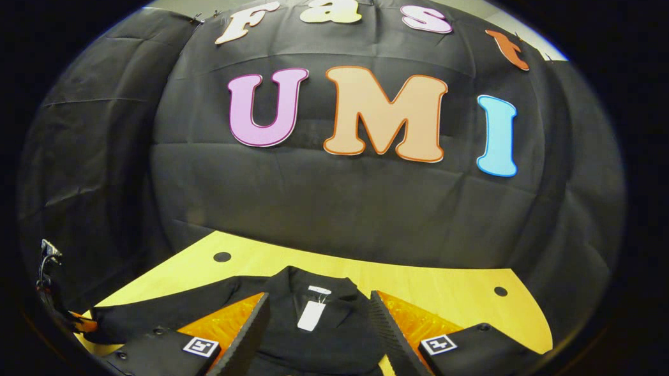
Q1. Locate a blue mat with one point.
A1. Not in frame

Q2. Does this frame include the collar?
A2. Yes

